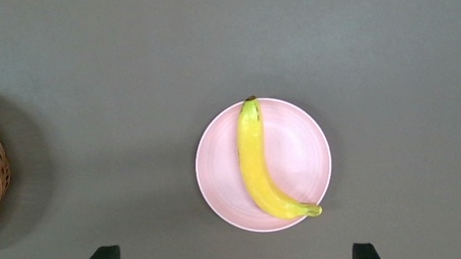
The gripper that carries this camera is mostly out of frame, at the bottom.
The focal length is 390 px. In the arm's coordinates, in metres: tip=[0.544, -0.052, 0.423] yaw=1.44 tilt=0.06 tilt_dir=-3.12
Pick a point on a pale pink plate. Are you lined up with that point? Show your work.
Pale pink plate: pixel (297, 152)
Where the gripper would land: (255, 135)
Error right in the picture ≈ 0.062 m
Error up in the picture ≈ -0.029 m
Picture right, in the arm's axes = (cos(yaw), sin(yaw)) = (cos(1.44), sin(1.44)) = (0.130, 0.991)
Picture up, in the arm's axes = (-sin(yaw), cos(yaw)) = (-0.991, 0.130)
Move = error right · picture right + error up · picture up = 0.062 · (0.130, 0.991) + (-0.029) · (-0.991, 0.130) = (0.037, 0.058) m
Target = tip + move = (0.544, -0.052) + (0.037, 0.058) = (0.581, 0.006) m
Distance to move = √(0.037² + 0.058²) = 0.069 m
Lined up (within 0.02 m)? 0.069 ≥ 0.02, so no
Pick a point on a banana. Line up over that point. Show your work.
Banana: pixel (273, 200)
Where the gripper would land: (255, 135)
Error right in the picture ≈ 0.026 m
Error up in the picture ≈ -0.095 m
Picture right, in the arm's axes = (cos(yaw), sin(yaw)) = (cos(1.44), sin(1.44)) = (0.130, 0.991)
Picture up, in the arm's axes = (-sin(yaw), cos(yaw)) = (-0.991, 0.130)
Move = error right · picture right + error up · picture up = 0.026 · (0.130, 0.991) + (-0.095) · (-0.991, 0.130) = (0.098, 0.013) m
Target = tip + move = (0.544, -0.052) + (0.098, 0.013) = (0.642, -0.039) m
Distance to move = √(0.098² + 0.013²) = 0.099 m
Lined up before the move (within 0.02 m)? 0.099 ≥ 0.02, so no
